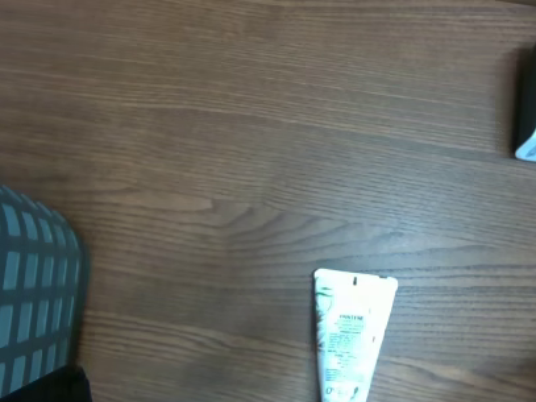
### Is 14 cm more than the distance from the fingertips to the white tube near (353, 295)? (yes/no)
No.

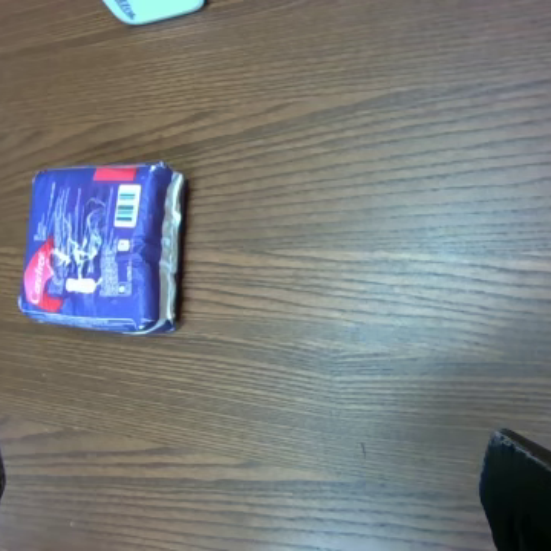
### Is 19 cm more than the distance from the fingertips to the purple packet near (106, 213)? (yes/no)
No.

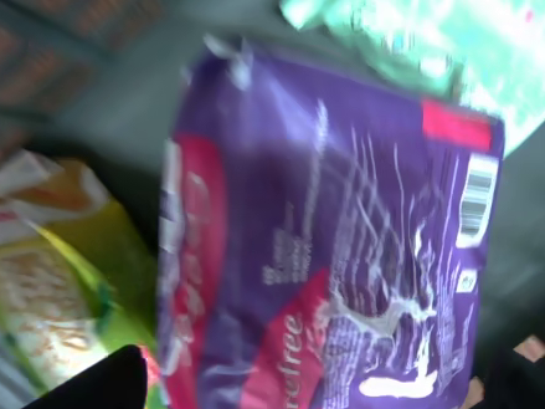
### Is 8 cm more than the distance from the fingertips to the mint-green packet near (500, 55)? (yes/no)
No.

